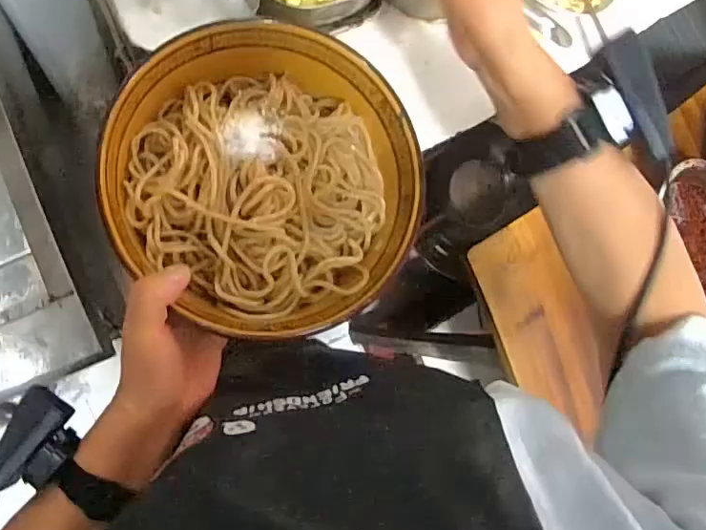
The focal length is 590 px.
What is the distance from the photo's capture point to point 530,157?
33.6cm

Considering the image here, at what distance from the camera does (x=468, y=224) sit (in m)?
1.131

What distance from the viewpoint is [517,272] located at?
0.620 m

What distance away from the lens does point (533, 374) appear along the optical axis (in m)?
0.623

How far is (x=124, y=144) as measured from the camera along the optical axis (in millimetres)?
336

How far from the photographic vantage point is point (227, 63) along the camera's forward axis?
0.364 m

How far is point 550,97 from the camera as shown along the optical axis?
1.001 feet

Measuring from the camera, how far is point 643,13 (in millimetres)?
545

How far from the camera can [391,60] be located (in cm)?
47.3
